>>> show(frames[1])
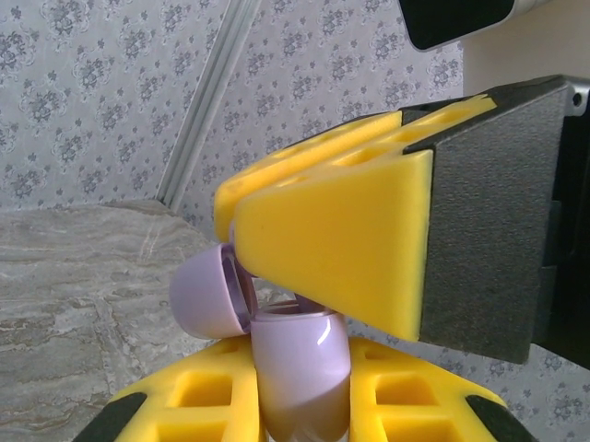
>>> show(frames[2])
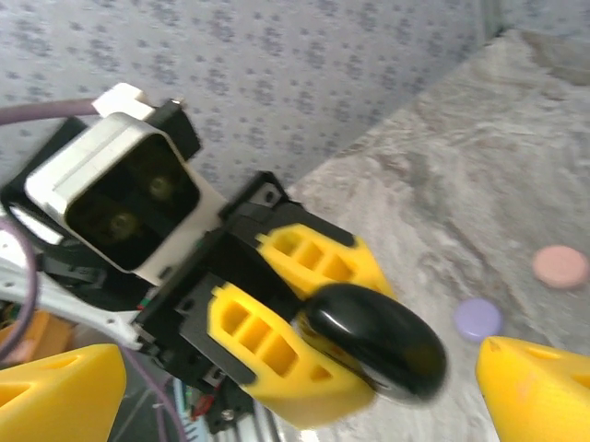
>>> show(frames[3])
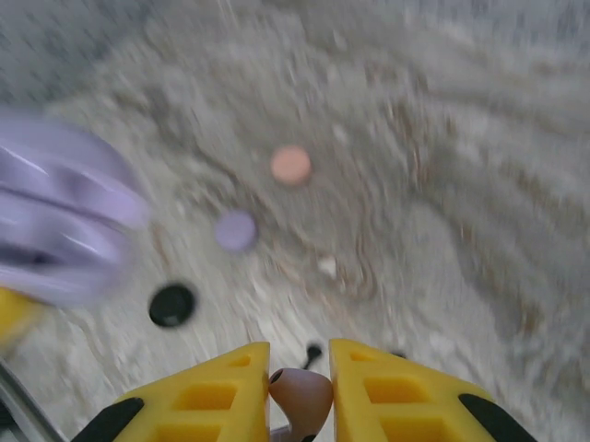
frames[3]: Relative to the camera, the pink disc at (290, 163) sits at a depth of 43.6cm.
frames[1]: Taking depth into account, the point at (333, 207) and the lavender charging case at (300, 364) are 2.9cm apart.
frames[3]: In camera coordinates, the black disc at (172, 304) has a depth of 37.9cm.
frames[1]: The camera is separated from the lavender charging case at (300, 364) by 6.6cm.
